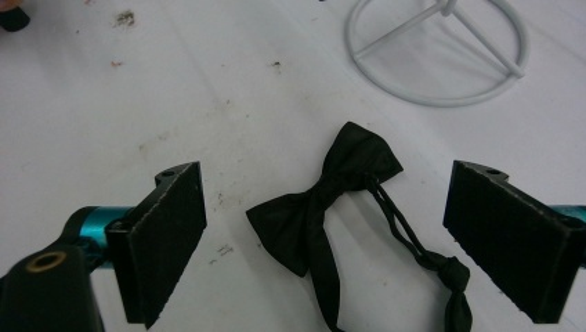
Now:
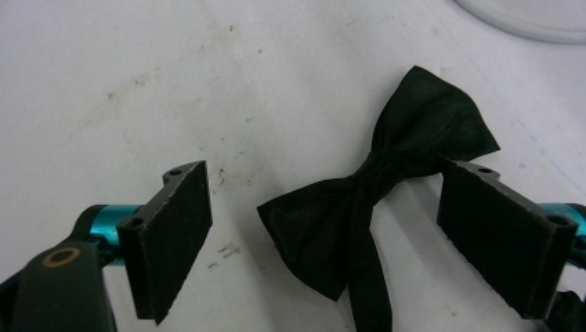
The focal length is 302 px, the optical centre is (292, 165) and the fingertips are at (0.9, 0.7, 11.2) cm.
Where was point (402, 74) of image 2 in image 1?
[341, 126]
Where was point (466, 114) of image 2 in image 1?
[381, 148]
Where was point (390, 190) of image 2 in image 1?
[335, 199]
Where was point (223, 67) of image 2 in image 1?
[222, 126]
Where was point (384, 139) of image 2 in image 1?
[330, 166]
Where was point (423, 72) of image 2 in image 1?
[354, 125]
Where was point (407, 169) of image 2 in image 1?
[344, 185]
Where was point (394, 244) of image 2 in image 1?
[341, 237]
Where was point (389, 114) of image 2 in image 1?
[332, 151]
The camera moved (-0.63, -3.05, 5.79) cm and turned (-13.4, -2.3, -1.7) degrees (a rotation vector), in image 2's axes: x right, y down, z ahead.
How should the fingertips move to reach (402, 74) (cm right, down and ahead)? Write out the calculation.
Same point in image 1: (341, 126)
Lens distortion: small
Corrected for the turn = (341, 126) rotated by (13.4, 2.3, 1.7) degrees = (359, 52)
Shift in x = 359 - 402 = -43 px
Pixels from centre = 359 - 292 = 67 px
Depth = (focal length · move right - pixels from centre · move ahead) / shift = (302 · (-0.63) - 67 · 5.79) / (-43) = (-190.26 - 387.93) / (-43) = -578.19 / (-43) = 13.4 cm
Right of the camera = (x - centre x) · depth / focal length = (402 - 292) · 13.4 / 302 = 4.9 cm
Down from the camera = (y - centre y) · depth / focal length = (74 - 165) · 13.4 / 302 = -4.0 cm
Offset = (right, down, depth) - fingertips = (4.9, -4.0, 13.4) - (0.9, 0.7, 11.2) = (4.0, -4.7, 2.2) cm
Between the fingers? no
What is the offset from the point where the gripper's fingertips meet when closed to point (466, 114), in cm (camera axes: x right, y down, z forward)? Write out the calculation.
Same point in image 1: (381, 148)
Lens distortion: small
Corrected for the turn = (381, 148) rotated by (13.4, 2.3, 1.7) degrees = (400, 77)
Shift in x = 400 - 466 = -66 px
Pixels from centre = 400 - 292 = 108 px
Depth = (focal length · move right - pixels from centre · move ahead) / shift = (302 · (-0.63) - 108 · 5.79) / (-66) = (-190.26 - 625.32) / (-66) = -815.58 / (-66) = 12.4 cm
Right of the camera = (x - centre x) · depth / focal length = (466 - 292) · 12.4 / 302 = 7.1 cm
Down from the camera = (y - centre y) · depth / focal length = (114 - 165) · 12.4 / 302 = -2.1 cm
Offset = (right, down, depth) - fingertips = (7.1, -2.1, 12.4) - (0.9, 0.7, 11.2) = (6.2, -2.8, 1.2) cm
Between the fingers? no
